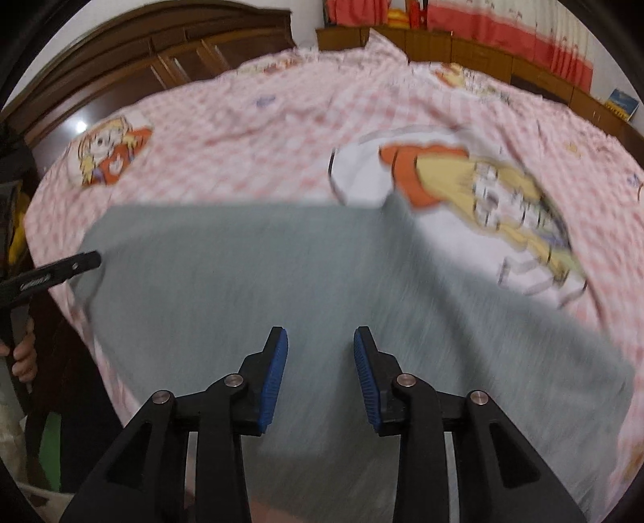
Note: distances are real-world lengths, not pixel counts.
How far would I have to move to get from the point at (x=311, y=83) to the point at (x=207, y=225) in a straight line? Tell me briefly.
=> Somewhere around 51.9 cm.
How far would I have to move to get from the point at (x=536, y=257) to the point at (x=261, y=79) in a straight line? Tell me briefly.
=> Somewhere around 73.1 cm.
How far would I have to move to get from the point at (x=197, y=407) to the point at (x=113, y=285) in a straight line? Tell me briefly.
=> Somewhere around 20.6 cm.
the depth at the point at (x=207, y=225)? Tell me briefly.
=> Approximately 18.6 cm.
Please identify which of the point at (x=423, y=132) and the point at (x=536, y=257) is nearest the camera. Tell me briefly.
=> The point at (x=536, y=257) sits closer.
